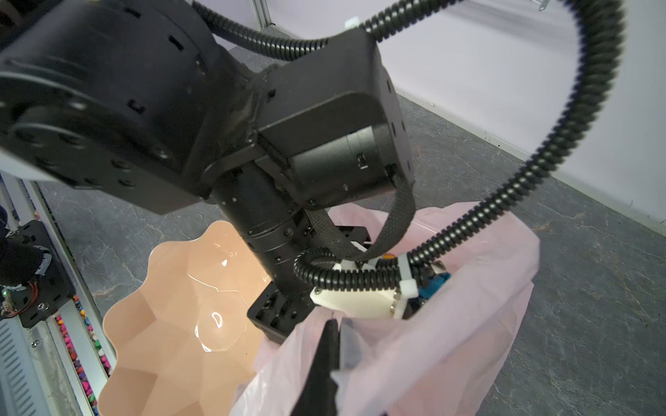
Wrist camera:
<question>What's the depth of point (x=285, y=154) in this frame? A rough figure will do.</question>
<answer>Depth: 0.10 meters.</answer>
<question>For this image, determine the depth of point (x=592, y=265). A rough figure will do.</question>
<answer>I'd estimate 0.37 meters.</answer>
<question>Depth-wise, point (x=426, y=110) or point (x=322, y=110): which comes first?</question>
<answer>It looks like point (x=322, y=110) is nearer.</answer>
